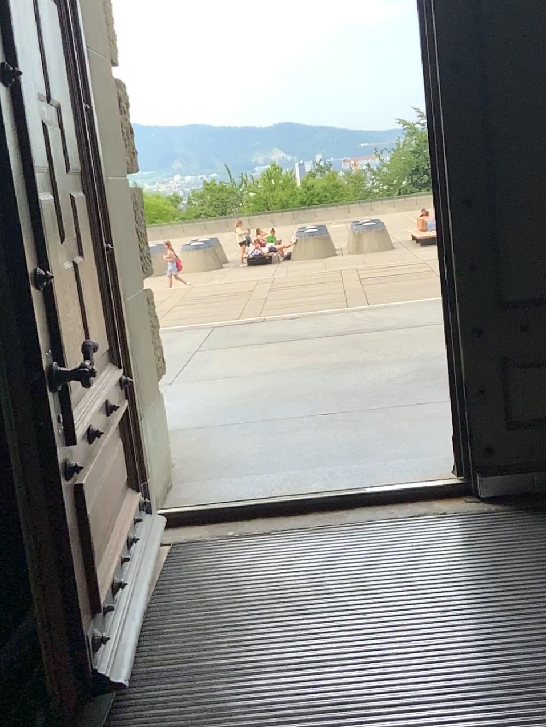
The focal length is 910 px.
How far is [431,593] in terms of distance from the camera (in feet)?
9.98

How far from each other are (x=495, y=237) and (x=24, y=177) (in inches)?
77.2

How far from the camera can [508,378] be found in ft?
12.2

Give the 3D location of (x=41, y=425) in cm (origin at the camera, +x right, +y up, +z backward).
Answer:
(-60, -16, -239)

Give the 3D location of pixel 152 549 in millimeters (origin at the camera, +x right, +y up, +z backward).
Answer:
(-469, -731, -3632)

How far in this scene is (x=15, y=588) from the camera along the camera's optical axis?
10.6 ft

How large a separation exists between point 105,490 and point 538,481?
1778mm

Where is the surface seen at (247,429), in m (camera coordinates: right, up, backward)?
(-0.14, -0.36, -4.98)

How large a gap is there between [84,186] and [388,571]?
1.79 m

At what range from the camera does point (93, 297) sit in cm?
338

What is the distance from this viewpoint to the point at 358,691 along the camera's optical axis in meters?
2.54

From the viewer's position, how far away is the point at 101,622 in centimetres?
273

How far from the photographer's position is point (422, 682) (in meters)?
2.53

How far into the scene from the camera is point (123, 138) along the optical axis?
408 centimetres

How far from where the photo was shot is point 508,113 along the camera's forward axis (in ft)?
11.5

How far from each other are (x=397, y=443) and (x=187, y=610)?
1688mm
